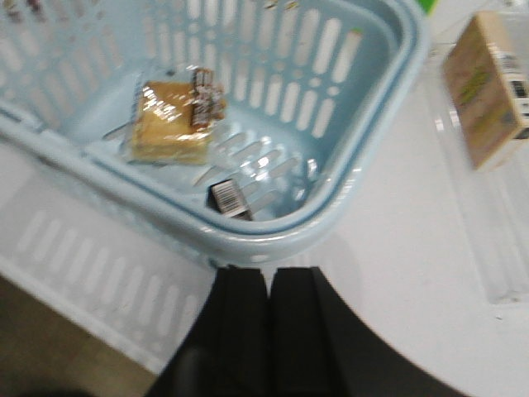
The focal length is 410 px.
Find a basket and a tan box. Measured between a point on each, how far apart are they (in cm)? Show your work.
Basket: at (316, 74), depth: about 36.4 cm
Tan box: at (485, 78), depth: about 42.9 cm
Gap across the image: about 18.5 cm
Depth gap = 42.9 - 36.4 = 6.5 cm
Total distance = sqrt(gap across the image^2 + depth gap^2) = sqrt(18.5^2 + 6.5^2) = 19.6 cm
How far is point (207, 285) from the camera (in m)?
0.38
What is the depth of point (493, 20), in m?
0.44
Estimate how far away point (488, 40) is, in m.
0.43
